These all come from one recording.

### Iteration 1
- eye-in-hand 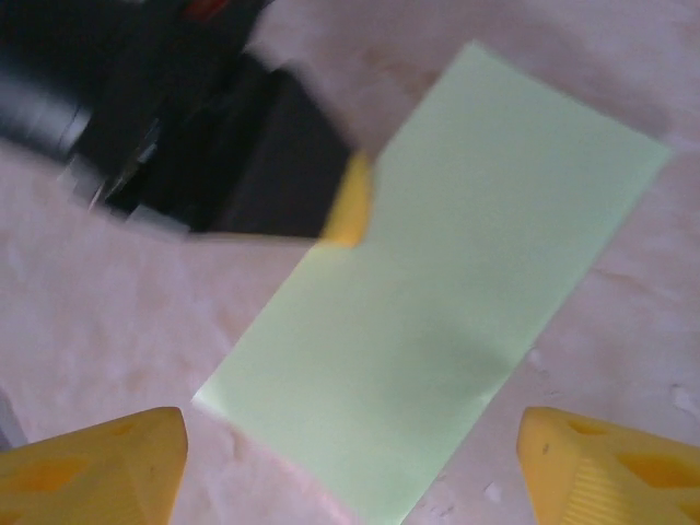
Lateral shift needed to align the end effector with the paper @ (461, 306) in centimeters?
right 4.8 centimeters


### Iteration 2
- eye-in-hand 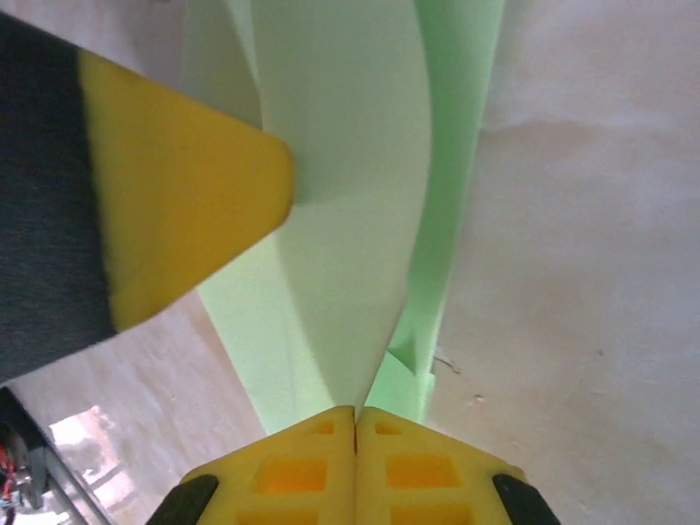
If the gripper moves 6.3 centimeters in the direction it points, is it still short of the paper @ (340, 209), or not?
no


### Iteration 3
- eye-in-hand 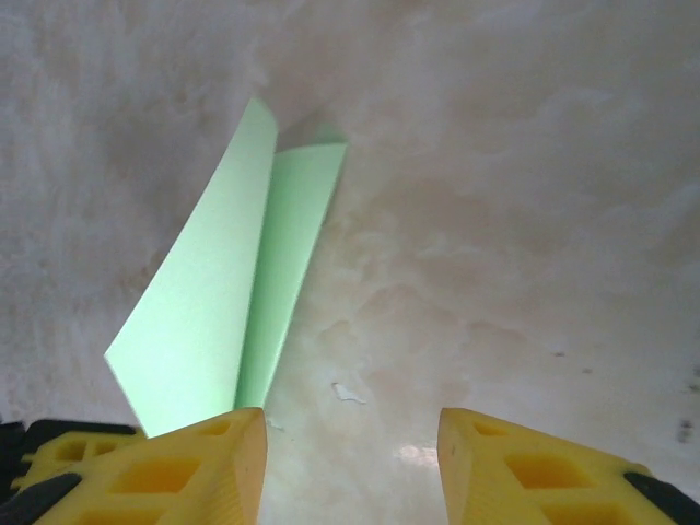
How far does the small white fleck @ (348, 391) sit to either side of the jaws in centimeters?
left 0.1 centimeters

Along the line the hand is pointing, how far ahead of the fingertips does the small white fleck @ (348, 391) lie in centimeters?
about 7.0 centimeters

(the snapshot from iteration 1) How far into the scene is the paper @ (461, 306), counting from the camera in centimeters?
about 18.6 centimeters

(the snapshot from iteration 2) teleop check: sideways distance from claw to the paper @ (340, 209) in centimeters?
left 0.3 centimeters

